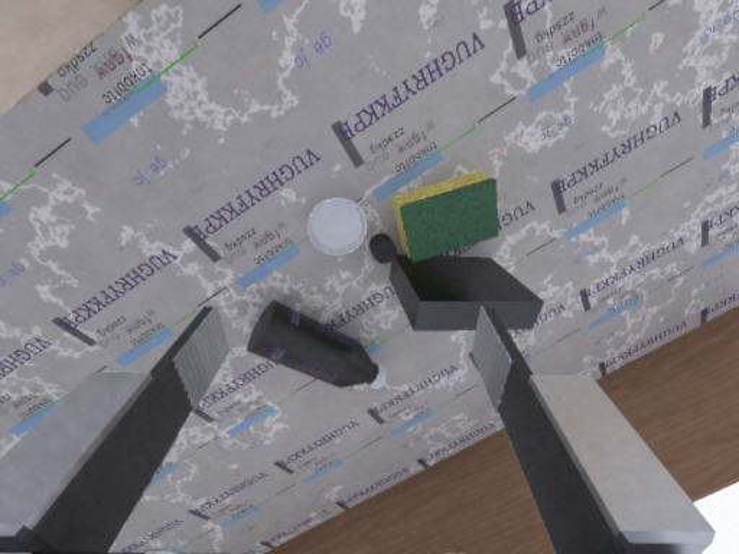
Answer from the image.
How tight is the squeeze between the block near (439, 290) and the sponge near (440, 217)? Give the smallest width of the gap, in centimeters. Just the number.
0.8
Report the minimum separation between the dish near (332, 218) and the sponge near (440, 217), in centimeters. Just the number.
3.2
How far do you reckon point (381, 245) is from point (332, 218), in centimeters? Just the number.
5.9
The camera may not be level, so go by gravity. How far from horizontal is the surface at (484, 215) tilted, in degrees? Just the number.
0
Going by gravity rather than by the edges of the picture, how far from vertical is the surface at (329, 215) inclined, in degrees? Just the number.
90
